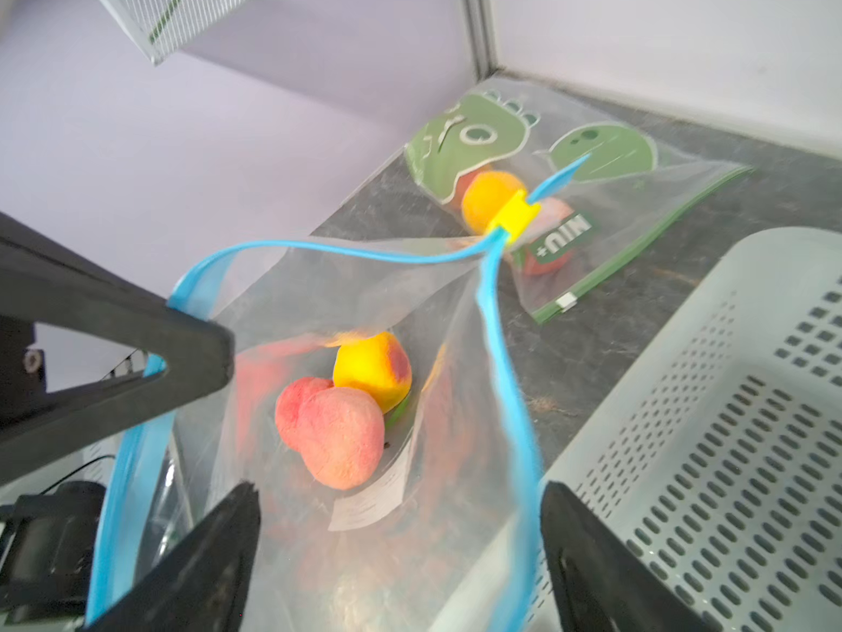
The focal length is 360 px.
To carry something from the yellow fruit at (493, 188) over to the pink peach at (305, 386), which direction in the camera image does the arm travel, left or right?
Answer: left
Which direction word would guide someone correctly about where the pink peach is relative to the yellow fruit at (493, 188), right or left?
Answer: left
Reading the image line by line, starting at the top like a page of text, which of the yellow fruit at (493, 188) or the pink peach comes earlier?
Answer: the yellow fruit
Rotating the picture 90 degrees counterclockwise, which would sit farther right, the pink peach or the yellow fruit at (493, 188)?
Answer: the pink peach
